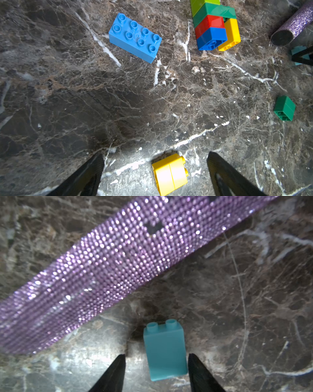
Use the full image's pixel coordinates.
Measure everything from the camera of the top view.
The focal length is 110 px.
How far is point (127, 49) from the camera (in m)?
0.151
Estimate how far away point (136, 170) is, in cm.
14.1
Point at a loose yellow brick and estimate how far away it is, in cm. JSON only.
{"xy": [170, 174], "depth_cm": 13.8}
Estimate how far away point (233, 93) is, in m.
0.207
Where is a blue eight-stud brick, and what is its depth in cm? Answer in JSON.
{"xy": [134, 37], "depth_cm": 14.2}
